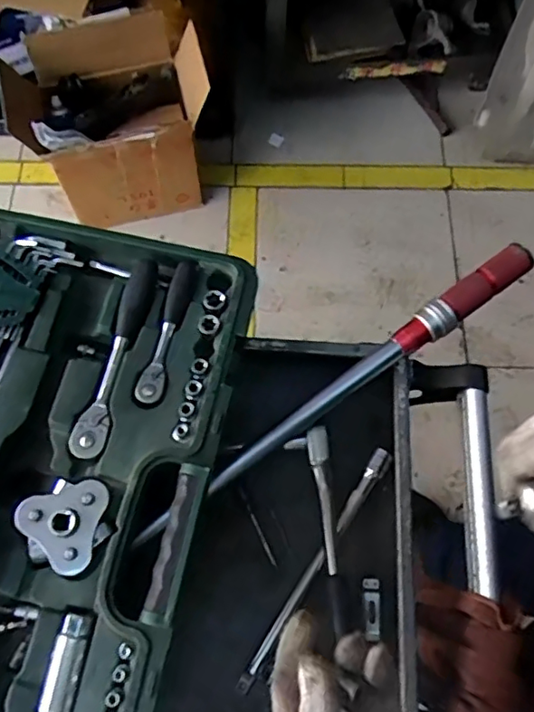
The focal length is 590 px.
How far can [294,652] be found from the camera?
38.1cm

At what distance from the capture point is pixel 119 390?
1.721ft

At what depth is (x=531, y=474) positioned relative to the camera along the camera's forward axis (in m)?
0.323

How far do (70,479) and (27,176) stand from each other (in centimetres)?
144.6

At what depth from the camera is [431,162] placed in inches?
69.05

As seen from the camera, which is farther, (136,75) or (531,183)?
(531,183)

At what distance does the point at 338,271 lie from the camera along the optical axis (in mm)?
1599

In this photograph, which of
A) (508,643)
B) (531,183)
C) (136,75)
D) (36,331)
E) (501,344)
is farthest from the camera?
(531,183)

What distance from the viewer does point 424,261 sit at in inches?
63.24

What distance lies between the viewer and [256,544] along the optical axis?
1.860ft

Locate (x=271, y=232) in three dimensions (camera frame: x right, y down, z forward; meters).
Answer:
(0.014, -0.346, 1.650)

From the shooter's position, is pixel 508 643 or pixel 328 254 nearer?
pixel 508 643

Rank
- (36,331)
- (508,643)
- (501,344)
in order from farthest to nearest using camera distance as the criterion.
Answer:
(501,344)
(36,331)
(508,643)

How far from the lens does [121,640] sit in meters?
0.439

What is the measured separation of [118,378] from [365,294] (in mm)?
1128

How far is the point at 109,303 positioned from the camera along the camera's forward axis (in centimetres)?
57.0

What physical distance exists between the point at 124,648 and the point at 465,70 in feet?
5.891

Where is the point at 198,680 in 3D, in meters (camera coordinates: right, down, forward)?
(-0.060, 0.285, 0.511)

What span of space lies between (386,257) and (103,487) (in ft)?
4.192

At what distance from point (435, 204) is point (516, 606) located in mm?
1385

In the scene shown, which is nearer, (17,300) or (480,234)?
(17,300)

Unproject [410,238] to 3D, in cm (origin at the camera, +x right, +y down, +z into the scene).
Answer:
(40.0, -32.8, 164.3)

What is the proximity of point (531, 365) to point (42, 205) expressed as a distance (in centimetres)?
144.1
